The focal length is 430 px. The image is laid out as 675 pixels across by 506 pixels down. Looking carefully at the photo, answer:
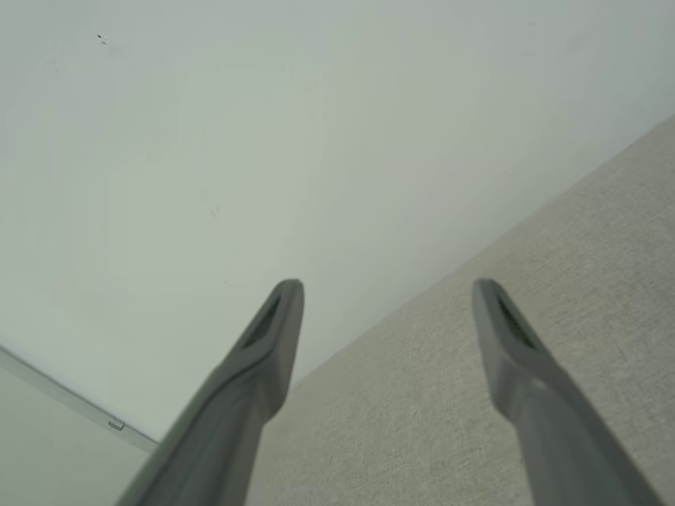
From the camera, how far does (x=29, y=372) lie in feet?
3.288

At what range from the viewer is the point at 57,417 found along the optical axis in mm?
981

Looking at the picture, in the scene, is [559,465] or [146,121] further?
[146,121]

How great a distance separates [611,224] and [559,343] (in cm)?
11.5

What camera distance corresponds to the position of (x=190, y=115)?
2.122 ft

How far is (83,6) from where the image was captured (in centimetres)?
60.3

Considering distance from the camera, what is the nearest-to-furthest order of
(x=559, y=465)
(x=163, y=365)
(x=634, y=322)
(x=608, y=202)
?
(x=559, y=465)
(x=634, y=322)
(x=608, y=202)
(x=163, y=365)

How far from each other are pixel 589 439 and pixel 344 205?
615 millimetres

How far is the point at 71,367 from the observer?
99.1 centimetres

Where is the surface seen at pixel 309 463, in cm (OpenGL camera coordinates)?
(-2.6, -20.0, -39.4)

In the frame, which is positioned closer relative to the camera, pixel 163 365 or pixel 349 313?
pixel 349 313

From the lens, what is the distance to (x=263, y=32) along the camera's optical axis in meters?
0.571

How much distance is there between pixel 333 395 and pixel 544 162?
42.9 centimetres

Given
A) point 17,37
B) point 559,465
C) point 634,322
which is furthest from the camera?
point 17,37

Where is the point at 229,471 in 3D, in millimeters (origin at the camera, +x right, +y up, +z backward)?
(-17, -35, -68)

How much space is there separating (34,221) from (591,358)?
2.974ft

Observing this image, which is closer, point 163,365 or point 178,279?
point 178,279

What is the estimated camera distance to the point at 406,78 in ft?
1.836

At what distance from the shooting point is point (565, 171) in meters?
0.573

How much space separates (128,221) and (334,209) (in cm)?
36.7

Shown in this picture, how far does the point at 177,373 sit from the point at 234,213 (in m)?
0.435

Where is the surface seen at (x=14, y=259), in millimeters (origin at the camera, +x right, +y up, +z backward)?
(-622, -14, -857)

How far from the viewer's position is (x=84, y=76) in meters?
0.651
